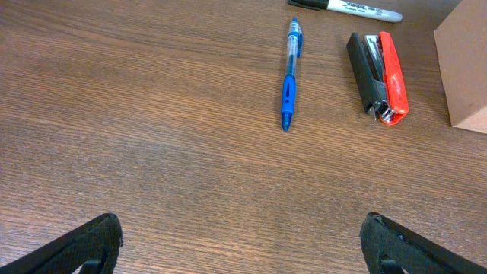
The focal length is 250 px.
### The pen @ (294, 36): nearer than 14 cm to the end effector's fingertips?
Nope.

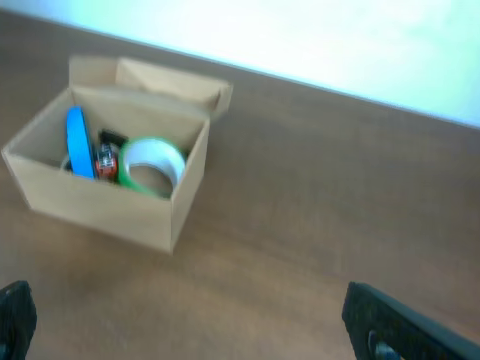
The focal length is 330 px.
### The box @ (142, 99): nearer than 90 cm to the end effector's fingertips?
Yep.

